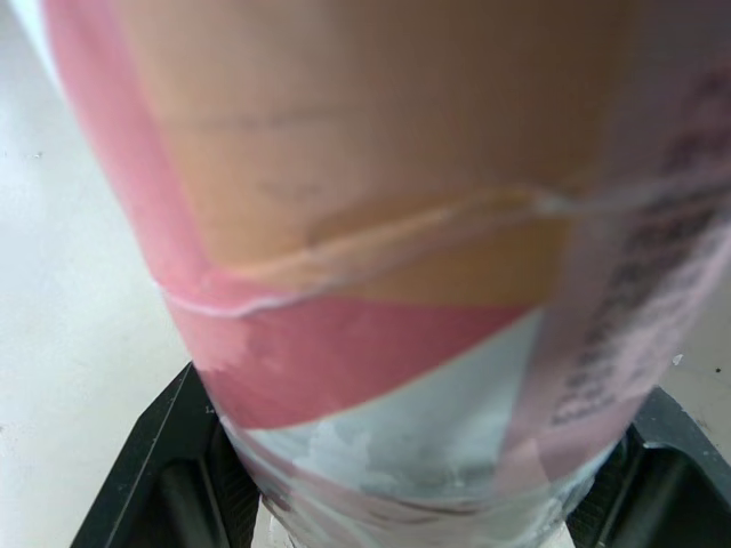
Less than 12 cm from the camera: is that where the pink tube @ (377, 285) is?
Yes

Give me the range from the camera to point (438, 225). Answer in centimetres.
4.9

For point (185, 403) and point (19, 341), whose distance to the camera is larger?
point (19, 341)

Point (248, 179) is how far from the camera (centimetres)?
5.1

How far back from the lens is point (216, 522) (centimetres)?
6.7

